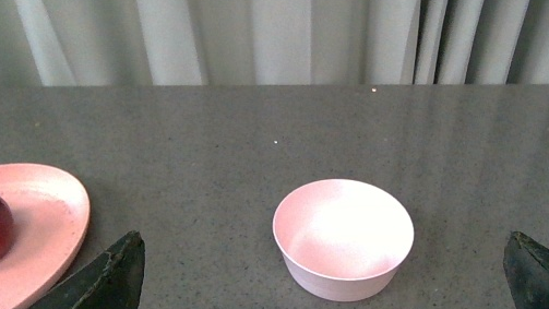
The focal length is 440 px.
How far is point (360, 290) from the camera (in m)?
0.355
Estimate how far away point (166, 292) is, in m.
0.375
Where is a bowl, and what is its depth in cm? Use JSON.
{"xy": [343, 233], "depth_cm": 43.3}
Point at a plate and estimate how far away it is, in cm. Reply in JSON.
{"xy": [46, 198], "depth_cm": 47.4}
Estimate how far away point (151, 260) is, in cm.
40.6
